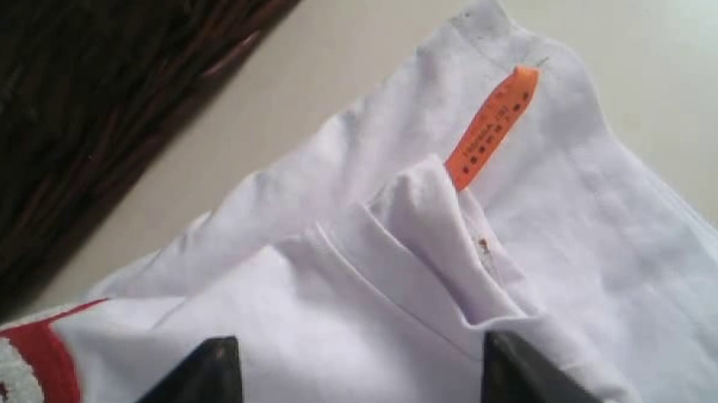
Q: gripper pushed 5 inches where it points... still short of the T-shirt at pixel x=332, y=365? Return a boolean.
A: False
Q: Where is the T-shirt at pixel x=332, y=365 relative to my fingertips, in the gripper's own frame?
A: 0.4 inches to the left, 1.8 inches down, 2.7 inches forward
